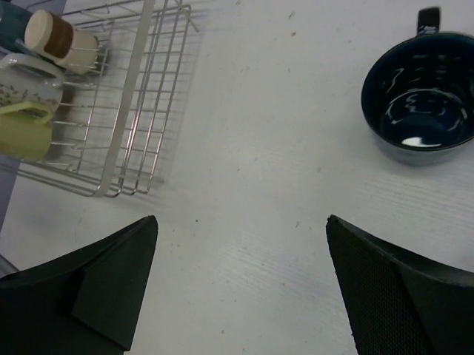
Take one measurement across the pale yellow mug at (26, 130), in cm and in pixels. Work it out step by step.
Real size ≈ 10.7 cm
Edge pixels: (26, 101), (26, 160)
Size in the image = 160 − 101 = 59 px
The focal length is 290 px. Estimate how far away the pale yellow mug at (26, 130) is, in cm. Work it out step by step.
Distance from the camera = focal length × real size / size in the image = 290 × 10.7 / 59 = 52.6 cm
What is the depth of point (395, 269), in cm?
8.3
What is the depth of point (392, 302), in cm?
8.4
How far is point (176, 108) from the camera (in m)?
0.432
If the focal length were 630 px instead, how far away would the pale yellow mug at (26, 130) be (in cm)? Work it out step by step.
Distance from the camera = focal length × real size / size in the image = 630 × 10.7 / 59 = 114.3 cm
